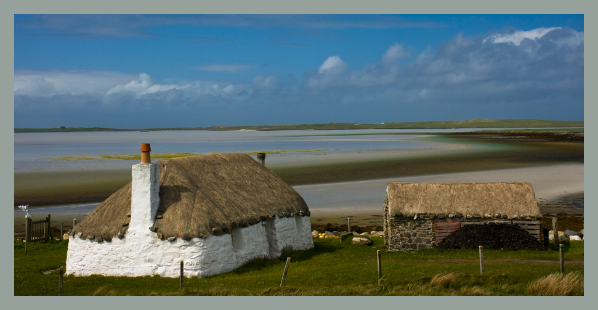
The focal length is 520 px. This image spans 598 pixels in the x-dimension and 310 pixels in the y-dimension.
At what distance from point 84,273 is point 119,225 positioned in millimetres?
2431

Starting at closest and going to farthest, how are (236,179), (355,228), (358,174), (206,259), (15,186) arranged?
1. (206,259)
2. (236,179)
3. (355,228)
4. (15,186)
5. (358,174)

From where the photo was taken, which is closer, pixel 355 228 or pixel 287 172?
pixel 355 228

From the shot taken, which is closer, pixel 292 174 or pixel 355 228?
pixel 355 228

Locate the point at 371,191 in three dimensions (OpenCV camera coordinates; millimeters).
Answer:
(6353, 3177, 45188)

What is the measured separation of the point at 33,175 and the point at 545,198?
50.2m

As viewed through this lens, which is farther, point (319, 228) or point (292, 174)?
point (292, 174)

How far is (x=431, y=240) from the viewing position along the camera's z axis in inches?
960

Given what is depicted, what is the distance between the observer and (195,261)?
18984 mm

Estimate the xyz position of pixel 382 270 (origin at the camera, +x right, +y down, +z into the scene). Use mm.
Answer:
(3124, 4319, 19281)

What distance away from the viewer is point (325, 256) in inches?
938

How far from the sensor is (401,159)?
7238 cm

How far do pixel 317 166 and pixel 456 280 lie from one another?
48.1 meters

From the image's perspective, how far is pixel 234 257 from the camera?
20.4 metres

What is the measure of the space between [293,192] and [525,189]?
11.3 metres

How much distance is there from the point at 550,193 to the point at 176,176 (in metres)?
33.5

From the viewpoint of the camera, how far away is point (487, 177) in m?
51.7

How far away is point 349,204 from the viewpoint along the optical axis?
39969 millimetres

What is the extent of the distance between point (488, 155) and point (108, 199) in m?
65.9

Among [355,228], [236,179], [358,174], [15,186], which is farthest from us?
[358,174]

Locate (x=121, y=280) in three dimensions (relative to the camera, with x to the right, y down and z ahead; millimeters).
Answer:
(-6455, 4550, 18812)

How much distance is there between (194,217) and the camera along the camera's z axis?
64.3 feet

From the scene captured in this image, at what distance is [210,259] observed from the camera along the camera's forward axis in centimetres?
1931
